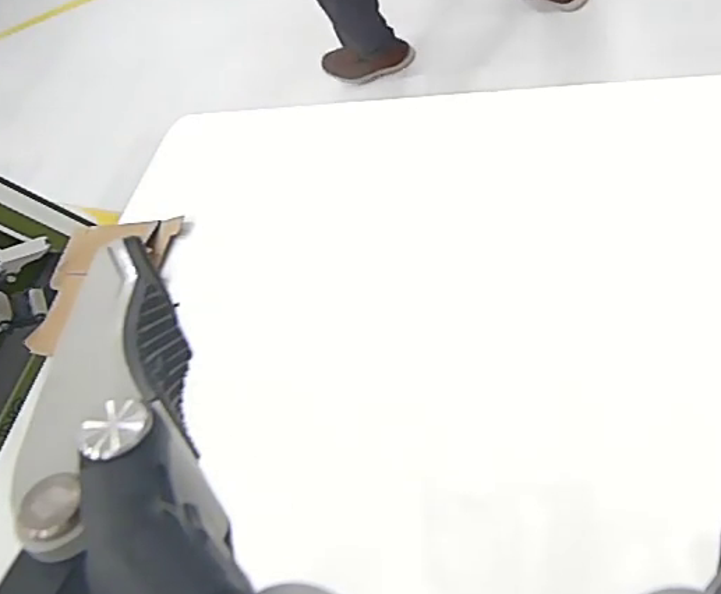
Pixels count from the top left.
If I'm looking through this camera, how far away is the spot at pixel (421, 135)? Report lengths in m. 0.517
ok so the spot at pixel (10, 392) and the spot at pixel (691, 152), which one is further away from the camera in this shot spot at pixel (10, 392)
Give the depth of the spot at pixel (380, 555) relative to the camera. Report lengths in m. 0.398
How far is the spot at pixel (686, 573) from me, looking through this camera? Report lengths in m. 0.276
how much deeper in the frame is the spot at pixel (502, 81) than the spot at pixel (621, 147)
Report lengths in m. 1.032
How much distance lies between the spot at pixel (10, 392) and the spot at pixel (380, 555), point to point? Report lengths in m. 0.989
